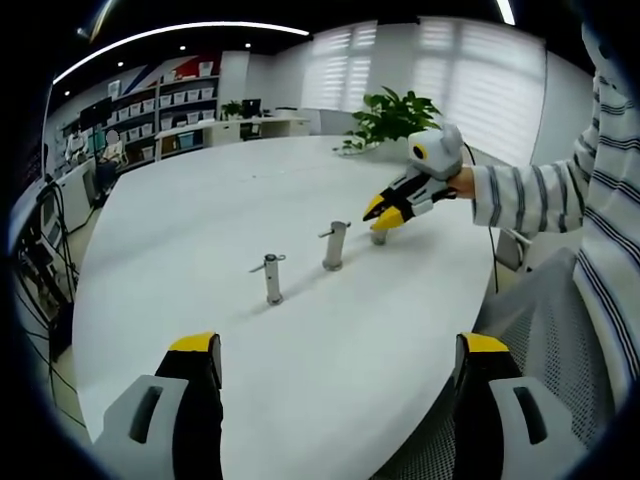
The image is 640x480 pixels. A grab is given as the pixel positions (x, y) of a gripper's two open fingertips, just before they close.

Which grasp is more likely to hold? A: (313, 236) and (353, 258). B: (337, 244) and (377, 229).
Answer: A

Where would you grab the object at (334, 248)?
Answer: [[319, 240], [349, 252]]

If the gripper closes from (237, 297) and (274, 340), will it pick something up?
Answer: No

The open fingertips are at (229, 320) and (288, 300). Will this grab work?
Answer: No

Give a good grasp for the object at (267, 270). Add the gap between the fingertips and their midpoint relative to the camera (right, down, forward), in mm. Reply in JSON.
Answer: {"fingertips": [[255, 265], [289, 298]], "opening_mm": 59, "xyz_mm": [-65, 36, 209]}

